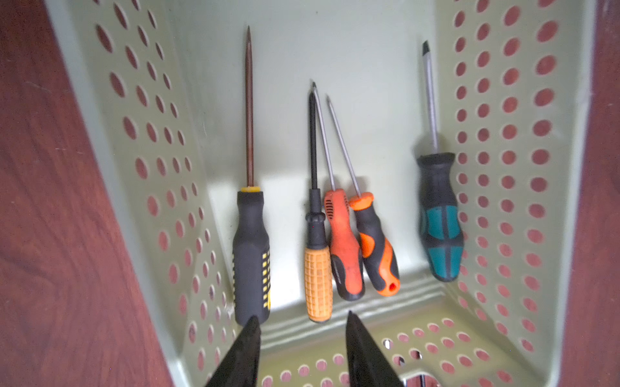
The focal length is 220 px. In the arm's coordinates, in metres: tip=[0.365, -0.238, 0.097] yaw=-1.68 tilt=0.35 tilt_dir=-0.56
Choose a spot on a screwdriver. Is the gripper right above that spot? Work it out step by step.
Screwdriver: at (251, 255)
Spot straight below the gripper: (287, 251)
Offset right in the image ≈ -0.027 m
Offset up in the image ≈ 0.006 m
Image right, in the arm's axes = (cos(yaw), sin(yaw)) = (cos(-1.68), sin(-1.68)) = (-0.109, -0.994)
Image up, in the arm's axes = (-sin(yaw), cos(yaw)) = (0.994, -0.109)
Move = offset right × image right + offset up × image up = -0.027 × (-0.109, -0.994) + 0.006 × (0.994, -0.109) = (0.009, 0.026) m
Target = tip + move = (0.365, -0.238) + (0.009, 0.026) = (0.374, -0.212) m
Distance to move = √(0.009² + 0.026²) = 0.028 m
Lined up (within 0.02 m)? 0.028 ≥ 0.02, so no
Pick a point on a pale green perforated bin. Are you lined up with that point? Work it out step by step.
Pale green perforated bin: at (368, 66)
Spot straight below the gripper: (287, 251)
Offset right in the image ≈ 0.059 m
Offset up in the image ≈ 0.128 m
Image right, in the arm's axes = (cos(yaw), sin(yaw)) = (cos(-1.68), sin(-1.68)) = (-0.109, -0.994)
Image up, in the arm's axes = (-sin(yaw), cos(yaw)) = (0.994, -0.109)
Move = offset right × image right + offset up × image up = 0.059 × (-0.109, -0.994) + 0.128 × (0.994, -0.109) = (0.121, -0.073) m
Target = tip + move = (0.365, -0.238) + (0.121, -0.073) = (0.486, -0.311) m
Distance to move = √(0.121² + (-0.073)²) = 0.141 m
Lined up (within 0.02 m)? 0.141 ≥ 0.02, so no
